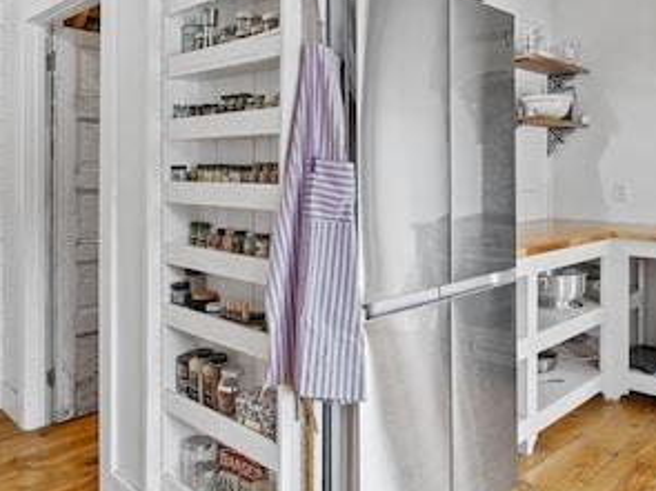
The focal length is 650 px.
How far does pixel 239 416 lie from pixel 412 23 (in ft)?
4.27

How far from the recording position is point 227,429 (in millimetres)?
2033

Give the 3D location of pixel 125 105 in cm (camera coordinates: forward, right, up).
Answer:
(226, -73, 51)

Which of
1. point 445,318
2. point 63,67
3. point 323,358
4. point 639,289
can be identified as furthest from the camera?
point 639,289

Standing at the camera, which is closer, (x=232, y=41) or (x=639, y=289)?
(x=232, y=41)

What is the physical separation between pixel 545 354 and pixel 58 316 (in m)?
2.52

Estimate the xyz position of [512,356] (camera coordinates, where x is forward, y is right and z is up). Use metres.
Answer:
(2.46, 0.67, -0.40)

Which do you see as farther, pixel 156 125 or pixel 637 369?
pixel 637 369

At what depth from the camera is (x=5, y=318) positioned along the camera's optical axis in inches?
129

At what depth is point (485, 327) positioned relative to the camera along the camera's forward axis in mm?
2286

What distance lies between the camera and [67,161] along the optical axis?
3112mm

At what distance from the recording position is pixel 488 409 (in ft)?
7.59

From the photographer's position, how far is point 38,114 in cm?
297

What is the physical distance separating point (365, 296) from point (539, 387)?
1.75 metres

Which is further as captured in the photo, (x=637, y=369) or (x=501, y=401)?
(x=637, y=369)

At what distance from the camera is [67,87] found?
3050 millimetres

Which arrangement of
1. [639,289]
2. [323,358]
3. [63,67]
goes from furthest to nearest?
[639,289] > [63,67] > [323,358]

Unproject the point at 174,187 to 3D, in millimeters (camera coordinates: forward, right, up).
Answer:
(2148, -519, 199)

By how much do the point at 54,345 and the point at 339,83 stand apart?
2.18m

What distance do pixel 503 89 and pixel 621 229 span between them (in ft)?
5.30

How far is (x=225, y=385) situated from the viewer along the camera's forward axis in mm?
2068

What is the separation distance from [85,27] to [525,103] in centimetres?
251

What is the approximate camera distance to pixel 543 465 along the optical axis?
112 inches
